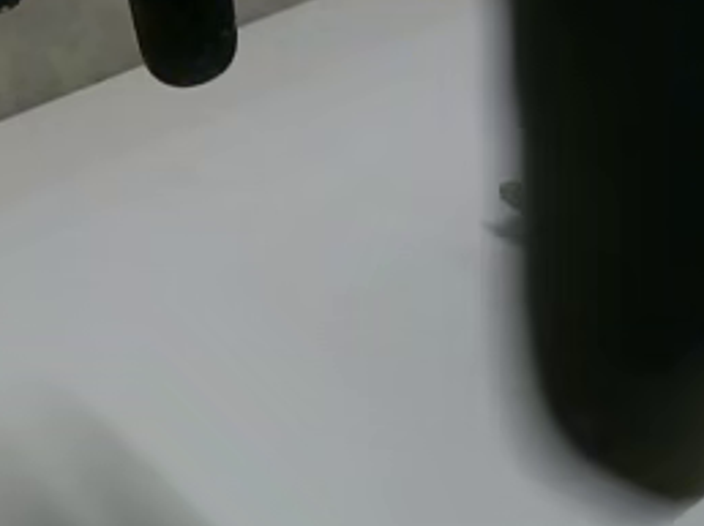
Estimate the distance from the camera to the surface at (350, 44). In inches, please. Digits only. 23.3
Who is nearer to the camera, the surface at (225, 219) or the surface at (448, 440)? surface at (448, 440)
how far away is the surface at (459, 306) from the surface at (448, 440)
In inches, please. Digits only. 2.5
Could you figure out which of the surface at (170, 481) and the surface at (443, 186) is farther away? surface at (443, 186)
